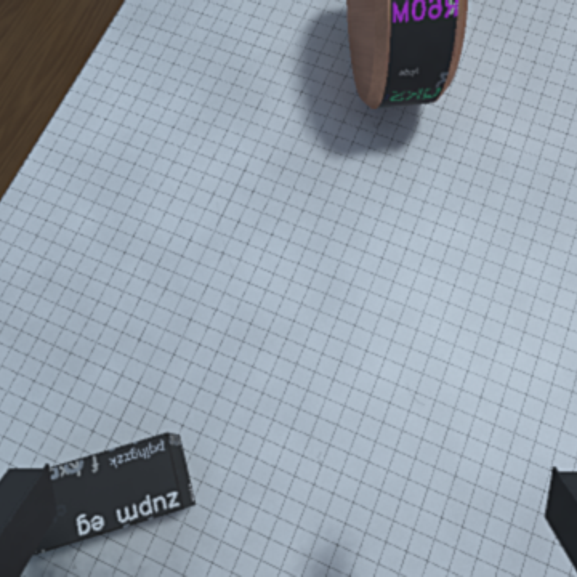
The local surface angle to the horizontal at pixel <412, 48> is 66°.
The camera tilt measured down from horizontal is 73°.
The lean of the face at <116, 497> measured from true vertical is 90°.
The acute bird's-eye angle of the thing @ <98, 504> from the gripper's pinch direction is 17°.
